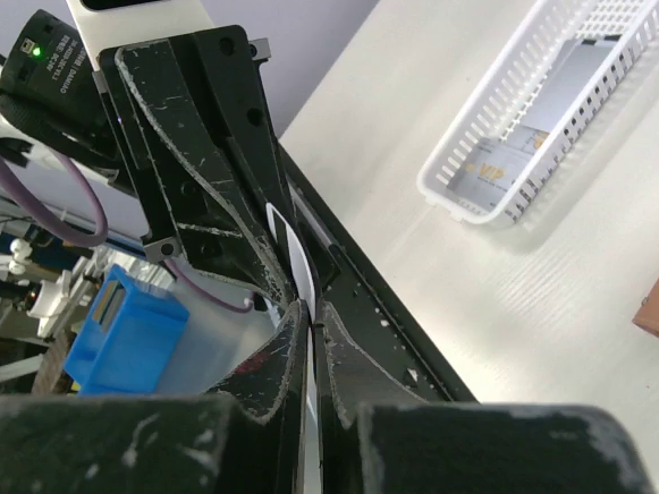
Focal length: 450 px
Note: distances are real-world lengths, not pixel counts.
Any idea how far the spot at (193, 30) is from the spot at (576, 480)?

21.3cm.

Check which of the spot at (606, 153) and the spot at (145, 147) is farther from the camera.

The spot at (606, 153).

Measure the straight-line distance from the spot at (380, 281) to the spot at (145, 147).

32.4cm.

